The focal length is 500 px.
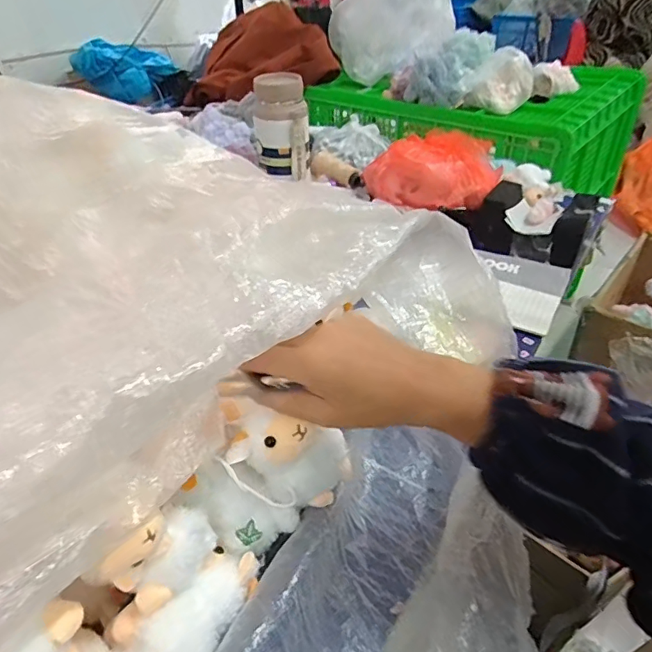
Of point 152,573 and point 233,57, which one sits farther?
point 233,57

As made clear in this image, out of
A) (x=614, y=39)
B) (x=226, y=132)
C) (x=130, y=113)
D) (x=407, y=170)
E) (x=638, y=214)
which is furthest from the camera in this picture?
(x=614, y=39)

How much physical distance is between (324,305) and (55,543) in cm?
17.9

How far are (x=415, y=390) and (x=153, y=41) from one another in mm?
2774

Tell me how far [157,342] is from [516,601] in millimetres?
280

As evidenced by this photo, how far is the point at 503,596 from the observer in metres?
0.32

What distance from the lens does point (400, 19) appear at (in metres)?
1.17

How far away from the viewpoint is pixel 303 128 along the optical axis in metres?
0.83

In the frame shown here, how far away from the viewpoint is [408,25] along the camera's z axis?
3.841 ft

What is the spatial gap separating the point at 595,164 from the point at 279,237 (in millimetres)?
1059

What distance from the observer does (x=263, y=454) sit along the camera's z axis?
0.34 meters

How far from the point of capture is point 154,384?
0.729 feet

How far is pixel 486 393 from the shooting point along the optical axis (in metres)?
0.30

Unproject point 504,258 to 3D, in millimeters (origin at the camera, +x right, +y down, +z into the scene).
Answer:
(259, -97, 721)

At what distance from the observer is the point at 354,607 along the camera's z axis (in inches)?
14.23

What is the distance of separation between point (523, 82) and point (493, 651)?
1048 millimetres

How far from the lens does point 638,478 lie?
268 millimetres

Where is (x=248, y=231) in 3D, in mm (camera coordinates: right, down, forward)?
(-50, -62, 324)

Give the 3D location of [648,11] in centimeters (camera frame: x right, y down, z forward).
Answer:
(126.4, -123.2, 194.9)

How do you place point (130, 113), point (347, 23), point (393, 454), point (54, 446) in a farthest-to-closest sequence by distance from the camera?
point (347, 23) → point (130, 113) → point (393, 454) → point (54, 446)

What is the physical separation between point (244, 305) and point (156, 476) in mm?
102

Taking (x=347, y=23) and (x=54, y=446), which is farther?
(x=347, y=23)

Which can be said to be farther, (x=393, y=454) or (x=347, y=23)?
(x=347, y=23)
